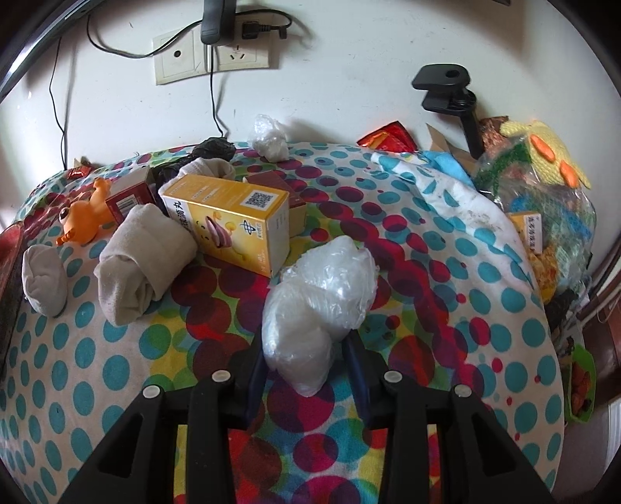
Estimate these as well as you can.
The camera sees the spot at pixel x=259, y=252 at a depth of 141 mm.
In the comparison between the spot at pixel x=218, y=73 and the spot at pixel x=450, y=344, the closer to the camera is the spot at pixel x=450, y=344.
Relative to the camera, the spot at pixel x=466, y=112 sits at a depth of 201 mm.
From the lens, the spot at pixel x=297, y=239 is about 183 mm away.
The z-distance from the camera to the spot at pixel x=178, y=129 is 285 mm.
The camera is separated from the spot at pixel x=350, y=397 by 111 mm.
